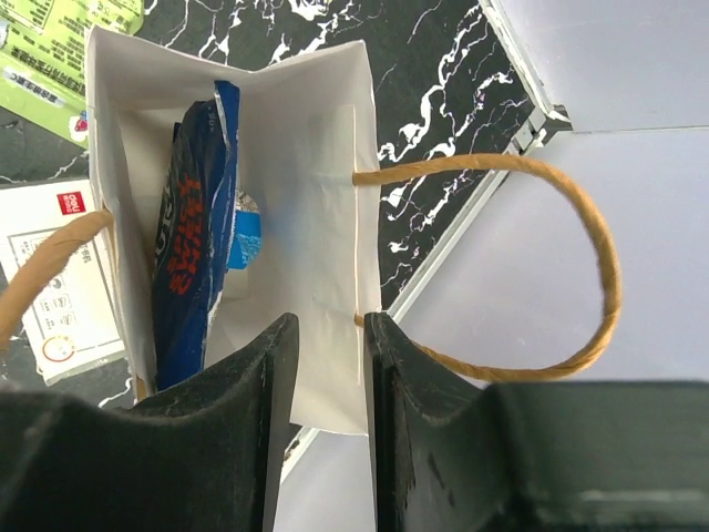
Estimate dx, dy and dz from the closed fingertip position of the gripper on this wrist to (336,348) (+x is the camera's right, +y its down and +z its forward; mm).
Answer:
(0, 17, 40)

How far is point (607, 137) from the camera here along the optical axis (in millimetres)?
482

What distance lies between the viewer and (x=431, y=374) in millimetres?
88

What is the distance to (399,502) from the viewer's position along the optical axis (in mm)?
72

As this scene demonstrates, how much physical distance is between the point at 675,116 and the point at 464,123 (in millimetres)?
204

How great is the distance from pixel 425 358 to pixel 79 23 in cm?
28.7

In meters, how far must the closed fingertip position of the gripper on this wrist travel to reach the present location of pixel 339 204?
0.053

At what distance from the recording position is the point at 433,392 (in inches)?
3.03

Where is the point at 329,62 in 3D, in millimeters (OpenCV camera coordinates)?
(-9, -72, 151)

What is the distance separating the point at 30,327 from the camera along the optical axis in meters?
0.258

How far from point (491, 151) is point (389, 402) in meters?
0.435

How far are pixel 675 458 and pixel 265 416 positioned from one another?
6.5 cm

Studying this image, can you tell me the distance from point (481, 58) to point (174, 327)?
0.392 meters

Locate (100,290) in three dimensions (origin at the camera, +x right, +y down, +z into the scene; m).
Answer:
(-0.161, 0.013, 0.272)

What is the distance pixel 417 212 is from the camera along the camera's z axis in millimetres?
430

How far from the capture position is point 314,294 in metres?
0.208

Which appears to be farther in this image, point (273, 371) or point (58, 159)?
point (58, 159)

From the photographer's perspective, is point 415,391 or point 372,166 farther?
point 372,166

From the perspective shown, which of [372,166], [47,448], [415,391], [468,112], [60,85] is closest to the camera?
[47,448]

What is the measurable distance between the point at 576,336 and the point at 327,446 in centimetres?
26.4

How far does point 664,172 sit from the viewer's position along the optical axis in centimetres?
40.3

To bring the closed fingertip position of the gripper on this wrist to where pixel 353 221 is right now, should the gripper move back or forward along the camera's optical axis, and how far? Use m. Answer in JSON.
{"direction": "forward", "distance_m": 0.022}

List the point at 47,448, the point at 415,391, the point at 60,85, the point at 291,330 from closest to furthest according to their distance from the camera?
1. the point at 47,448
2. the point at 415,391
3. the point at 291,330
4. the point at 60,85

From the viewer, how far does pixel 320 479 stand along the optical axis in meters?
0.431

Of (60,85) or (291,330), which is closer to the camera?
(291,330)

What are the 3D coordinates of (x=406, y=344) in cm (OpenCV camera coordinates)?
(1.3, 1.8, 10.8)

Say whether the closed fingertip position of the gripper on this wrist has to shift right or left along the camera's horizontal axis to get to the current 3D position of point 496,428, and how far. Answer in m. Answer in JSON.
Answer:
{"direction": "right", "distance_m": 0.019}
